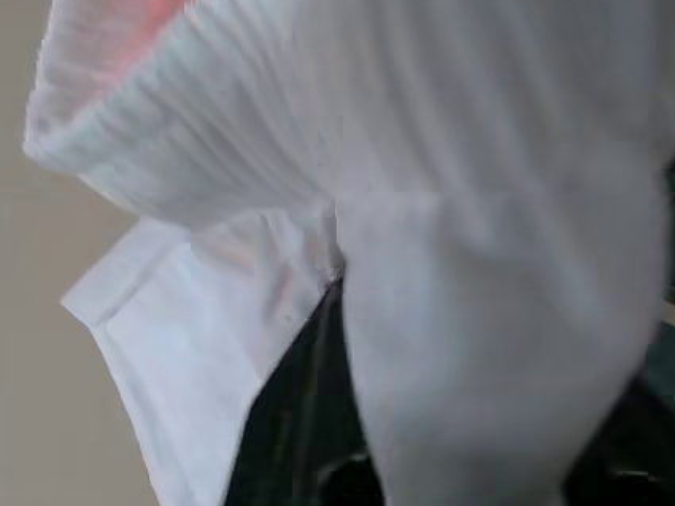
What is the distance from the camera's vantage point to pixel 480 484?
0.212 ft

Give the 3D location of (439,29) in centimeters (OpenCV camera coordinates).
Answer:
(1.2, -2.7, 7.5)

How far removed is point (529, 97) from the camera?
0.073 metres

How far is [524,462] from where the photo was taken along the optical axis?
0.214 feet

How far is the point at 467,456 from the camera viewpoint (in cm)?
6.5

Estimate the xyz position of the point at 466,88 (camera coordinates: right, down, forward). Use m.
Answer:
(0.015, -0.020, 0.074)

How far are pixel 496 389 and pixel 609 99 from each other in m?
0.038

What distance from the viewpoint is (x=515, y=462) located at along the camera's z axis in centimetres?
6.5

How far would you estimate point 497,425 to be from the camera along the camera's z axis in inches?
2.58

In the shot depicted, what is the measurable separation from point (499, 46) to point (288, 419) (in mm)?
49

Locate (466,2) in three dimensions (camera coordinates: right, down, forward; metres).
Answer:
(0.015, -0.029, 0.073)

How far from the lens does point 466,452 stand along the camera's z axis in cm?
6.5

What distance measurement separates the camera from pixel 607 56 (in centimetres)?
7.4

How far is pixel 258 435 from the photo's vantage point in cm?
6.8
